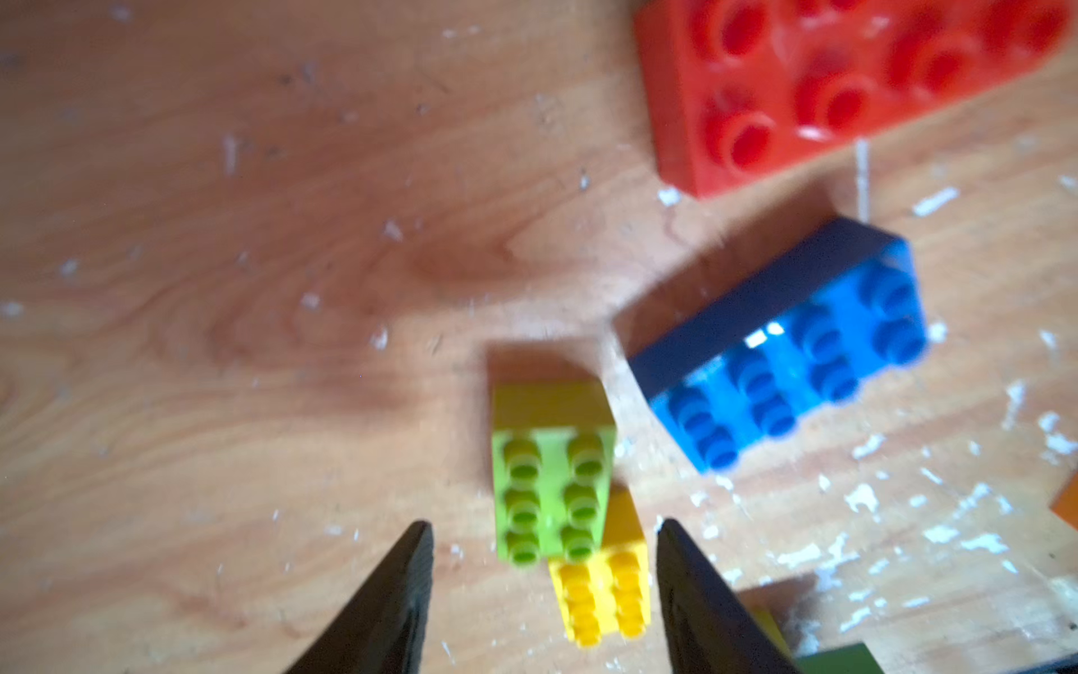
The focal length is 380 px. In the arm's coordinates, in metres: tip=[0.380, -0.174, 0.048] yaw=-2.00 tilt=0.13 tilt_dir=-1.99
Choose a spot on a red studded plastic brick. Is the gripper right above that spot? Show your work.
Red studded plastic brick: at (769, 78)
Spot straight below the gripper: (541, 515)
Gap right in the picture ≈ 0.039 m
Gap up in the picture ≈ 0.094 m
Picture right, in the arm's axes = (cos(yaw), sin(yaw)) = (cos(-2.00), sin(-2.00)) = (-0.416, -0.909)
Picture up, in the arm's axes = (-sin(yaw), cos(yaw)) = (0.909, -0.416)
Move = gap right * picture right + gap up * picture up = 0.039 * (-0.416, -0.909) + 0.094 * (0.909, -0.416) = (0.069, -0.075) m
Target = tip + move = (0.380, -0.174) + (0.069, -0.075) = (0.449, -0.249) m
Length of the move = sqrt(0.069^2 + (-0.075)^2) = 0.102 m
Lined up (within 0.02 m)? 0.102 >= 0.02, so no
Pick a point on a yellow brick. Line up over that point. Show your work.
Yellow brick: at (601, 588)
Spot straight below the gripper: (541, 515)
Gap right in the picture ≈ 0.020 m
Gap up in the picture ≈ -0.041 m
Picture right, in the arm's axes = (cos(yaw), sin(yaw)) = (cos(-2.00), sin(-2.00)) = (-0.416, -0.909)
Picture up, in the arm's axes = (-sin(yaw), cos(yaw)) = (0.909, -0.416)
Move = gap right * picture right + gap up * picture up = 0.020 * (-0.416, -0.909) + (-0.041) * (0.909, -0.416) = (-0.046, -0.001) m
Target = tip + move = (0.380, -0.174) + (-0.046, -0.001) = (0.334, -0.175) m
Length of the move = sqrt((-0.046)^2 + (-0.001)^2) = 0.046 m
Lined up to begin with (within 0.02 m)? 0.046 >= 0.02, so no
